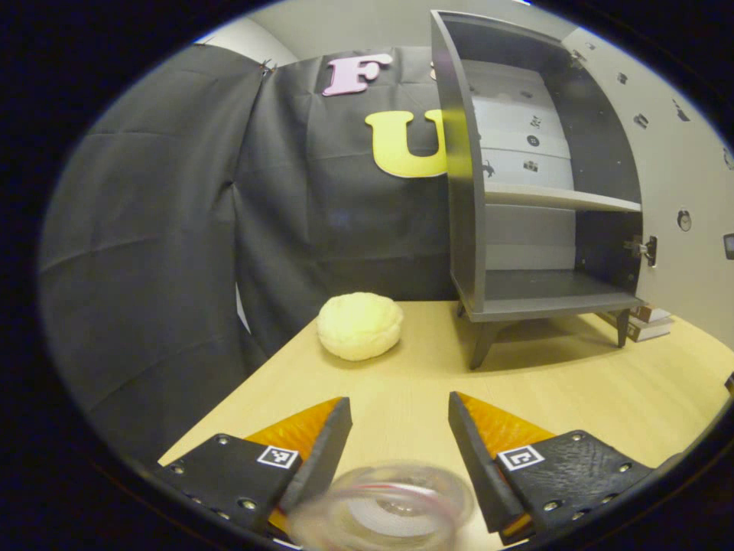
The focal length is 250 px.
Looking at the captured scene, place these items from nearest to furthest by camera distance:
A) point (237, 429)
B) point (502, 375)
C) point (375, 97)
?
point (237, 429)
point (502, 375)
point (375, 97)

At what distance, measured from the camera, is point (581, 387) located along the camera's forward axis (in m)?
0.269

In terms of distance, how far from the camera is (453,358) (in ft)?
1.557

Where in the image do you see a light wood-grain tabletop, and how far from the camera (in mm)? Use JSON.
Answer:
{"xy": [584, 383], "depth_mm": 276}

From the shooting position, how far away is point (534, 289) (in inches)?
17.16

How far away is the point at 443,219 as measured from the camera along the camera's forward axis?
758 millimetres

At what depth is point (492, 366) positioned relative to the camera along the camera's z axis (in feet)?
1.374

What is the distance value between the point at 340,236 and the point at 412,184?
321 mm

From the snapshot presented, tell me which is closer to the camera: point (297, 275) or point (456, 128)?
point (456, 128)

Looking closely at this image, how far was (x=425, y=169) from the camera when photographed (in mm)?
739

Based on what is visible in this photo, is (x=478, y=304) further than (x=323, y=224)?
No

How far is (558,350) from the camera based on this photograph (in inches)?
15.93

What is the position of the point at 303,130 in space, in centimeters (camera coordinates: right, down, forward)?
(-27.9, -65.6, 80.0)

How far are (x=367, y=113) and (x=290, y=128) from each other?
319mm

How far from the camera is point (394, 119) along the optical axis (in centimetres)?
73.4

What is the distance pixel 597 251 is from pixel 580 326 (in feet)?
0.796

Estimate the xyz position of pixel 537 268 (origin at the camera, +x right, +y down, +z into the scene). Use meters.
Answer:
(0.494, -0.024, 0.586)

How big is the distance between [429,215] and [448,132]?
1.076ft
